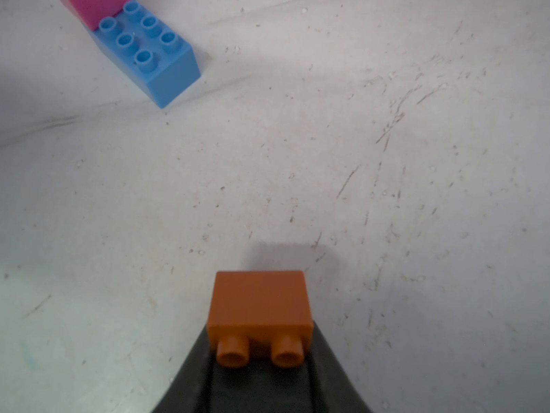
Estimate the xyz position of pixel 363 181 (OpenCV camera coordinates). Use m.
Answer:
(0.045, -0.012, 0.122)

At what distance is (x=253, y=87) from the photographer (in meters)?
0.14

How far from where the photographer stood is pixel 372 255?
112 mm

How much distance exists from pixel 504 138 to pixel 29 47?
0.958 feet

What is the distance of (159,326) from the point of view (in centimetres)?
9.9

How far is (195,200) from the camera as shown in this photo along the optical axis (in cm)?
11.5

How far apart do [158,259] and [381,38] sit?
7.02 inches

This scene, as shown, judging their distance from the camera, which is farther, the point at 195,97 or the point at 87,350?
the point at 195,97

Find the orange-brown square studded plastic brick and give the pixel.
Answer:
[259,304]

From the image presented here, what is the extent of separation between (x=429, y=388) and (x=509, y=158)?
0.11 m

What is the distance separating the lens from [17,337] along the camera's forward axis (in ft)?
0.31

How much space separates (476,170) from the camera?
0.13 m

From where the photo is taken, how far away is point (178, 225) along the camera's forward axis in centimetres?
11.1

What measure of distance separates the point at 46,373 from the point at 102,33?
0.513 ft

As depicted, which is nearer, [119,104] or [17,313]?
[17,313]

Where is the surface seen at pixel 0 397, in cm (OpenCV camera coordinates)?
(-11.2, 7.3, 8.8)

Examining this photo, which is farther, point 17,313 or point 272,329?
point 17,313

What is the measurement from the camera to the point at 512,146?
13.2 cm
